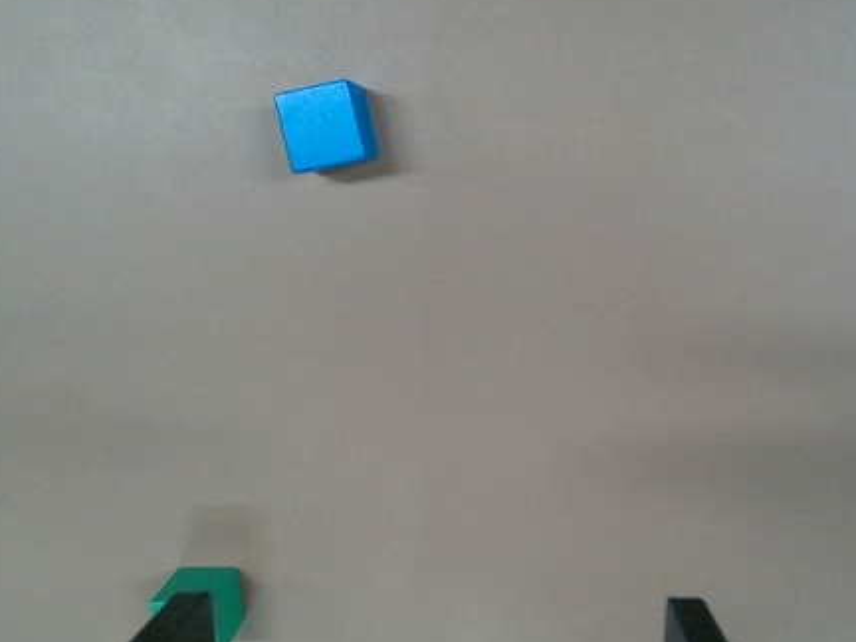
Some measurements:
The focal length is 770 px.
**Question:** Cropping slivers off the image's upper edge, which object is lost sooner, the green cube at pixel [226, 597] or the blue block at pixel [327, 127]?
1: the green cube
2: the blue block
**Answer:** 2: the blue block

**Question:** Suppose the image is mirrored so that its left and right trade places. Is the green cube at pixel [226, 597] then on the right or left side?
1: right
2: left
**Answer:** 1: right

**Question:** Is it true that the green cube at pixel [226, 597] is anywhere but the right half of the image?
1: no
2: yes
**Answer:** 2: yes

